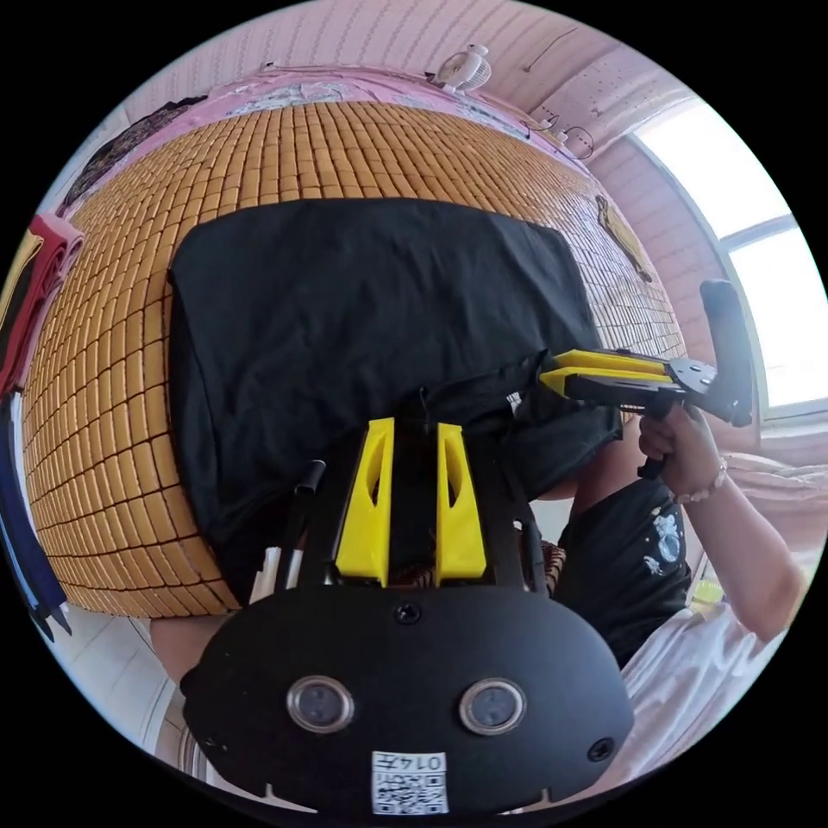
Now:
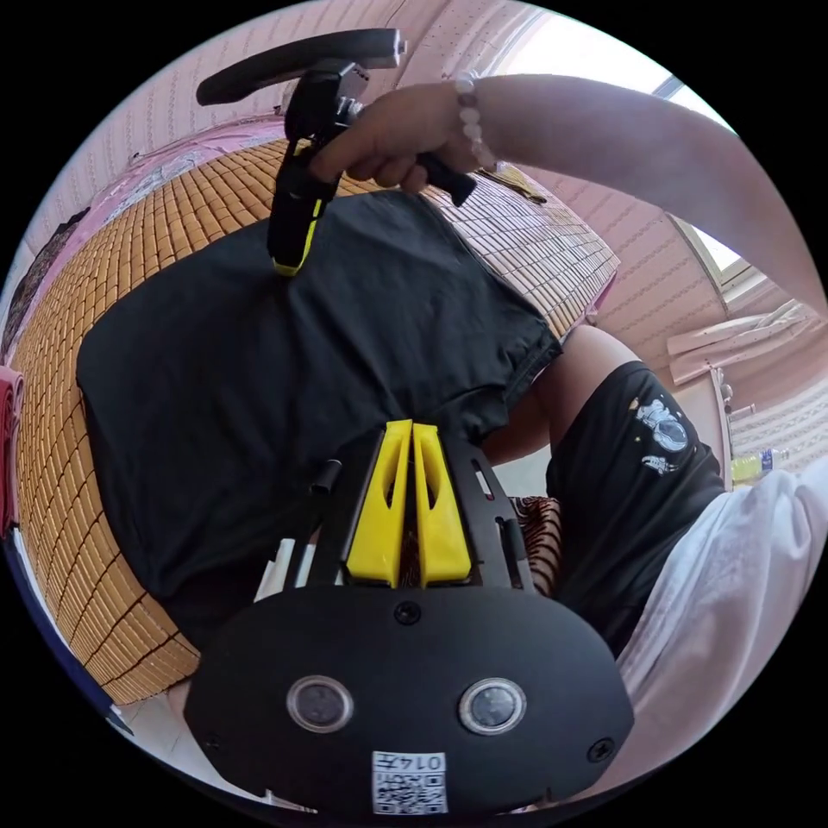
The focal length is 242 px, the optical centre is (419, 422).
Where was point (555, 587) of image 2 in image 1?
hidden
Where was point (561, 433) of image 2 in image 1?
[586, 505]
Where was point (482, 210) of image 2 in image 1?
[604, 276]
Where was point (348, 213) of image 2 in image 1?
[508, 235]
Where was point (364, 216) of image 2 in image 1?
[521, 246]
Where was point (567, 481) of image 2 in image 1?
[578, 546]
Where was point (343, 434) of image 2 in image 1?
hidden
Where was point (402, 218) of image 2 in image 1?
[548, 262]
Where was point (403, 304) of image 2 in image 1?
[533, 356]
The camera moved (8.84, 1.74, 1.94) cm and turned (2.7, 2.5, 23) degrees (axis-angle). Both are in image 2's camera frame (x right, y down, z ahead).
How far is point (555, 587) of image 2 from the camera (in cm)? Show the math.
Match in image 1: hidden, so can't triangulate
Depth by eye ≈ 19.4 cm
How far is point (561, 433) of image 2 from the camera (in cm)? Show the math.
Match in image 1: (586, 505)
Lens distortion: too large to triangulate
Depth by eye ≈ 30.4 cm
